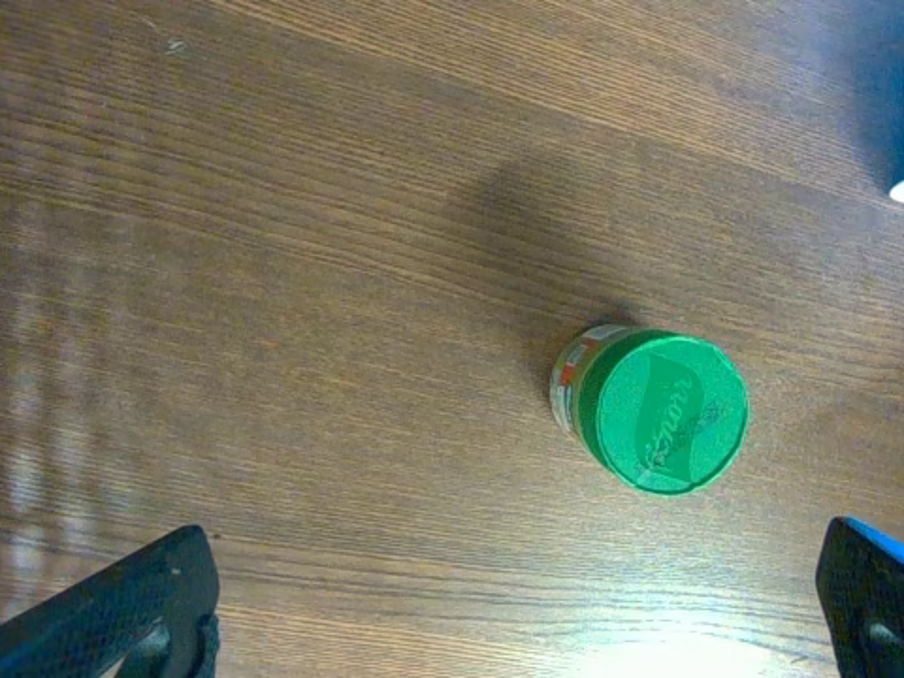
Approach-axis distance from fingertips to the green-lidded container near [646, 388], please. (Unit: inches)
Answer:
5.4in.
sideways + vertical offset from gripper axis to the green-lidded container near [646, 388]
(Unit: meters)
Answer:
0.050m right, 0.052m down.
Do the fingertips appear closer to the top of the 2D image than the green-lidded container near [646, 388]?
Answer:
No.
